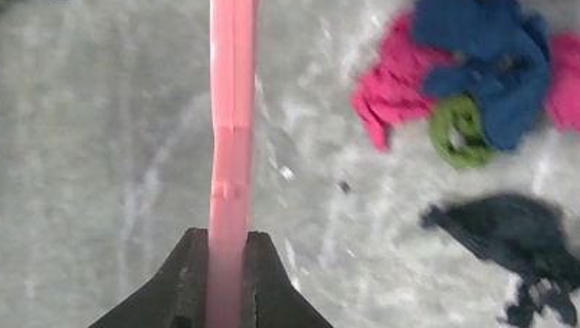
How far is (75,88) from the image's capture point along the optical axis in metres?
0.486

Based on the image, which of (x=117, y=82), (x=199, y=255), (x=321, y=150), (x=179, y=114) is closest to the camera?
(x=199, y=255)

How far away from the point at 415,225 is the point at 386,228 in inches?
0.68

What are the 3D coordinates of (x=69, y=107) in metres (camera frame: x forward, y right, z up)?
(0.495, -0.179, 0.046)

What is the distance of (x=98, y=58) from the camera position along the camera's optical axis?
1.521ft

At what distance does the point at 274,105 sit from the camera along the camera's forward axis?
37.6 cm

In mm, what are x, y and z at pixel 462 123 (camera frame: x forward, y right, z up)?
(287, 77, 19)

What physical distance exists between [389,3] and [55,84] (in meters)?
0.301

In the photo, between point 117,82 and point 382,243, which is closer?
point 382,243

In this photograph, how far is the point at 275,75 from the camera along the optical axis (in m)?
0.371

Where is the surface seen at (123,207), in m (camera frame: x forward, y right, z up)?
(0.477, -0.130, -0.034)

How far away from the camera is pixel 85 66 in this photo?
0.474m

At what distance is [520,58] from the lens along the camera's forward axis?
0.265 m

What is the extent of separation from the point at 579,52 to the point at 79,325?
45.6cm

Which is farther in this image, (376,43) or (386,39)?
(376,43)

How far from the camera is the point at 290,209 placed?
384 millimetres

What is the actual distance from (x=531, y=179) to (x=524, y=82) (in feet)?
0.186

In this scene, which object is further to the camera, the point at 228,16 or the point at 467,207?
the point at 467,207

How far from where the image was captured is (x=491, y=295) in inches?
12.55

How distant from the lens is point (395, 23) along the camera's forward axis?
0.999ft

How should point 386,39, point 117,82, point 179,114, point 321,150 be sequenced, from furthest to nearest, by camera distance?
point 117,82, point 179,114, point 321,150, point 386,39

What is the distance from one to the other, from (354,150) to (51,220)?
1.038 ft

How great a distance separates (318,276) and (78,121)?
0.241m
